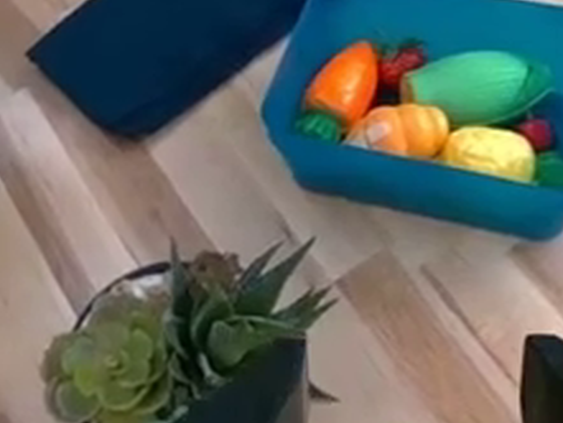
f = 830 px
depth to the spot at (492,85) (cm)	48.1
depth reading for the orange carrot located at (342,80) (cm)	50.5
distance from camera to the yellow lemon located at (487,154) (cm)	44.9
distance from the orange carrot located at (342,80) to the yellow lemon located at (487,154) (cm)	10.6
the spot at (14,368) depth from viewpoint (cm)	47.8
distance between the spot at (205,286) and the spot at (14,368) (cm)	16.3
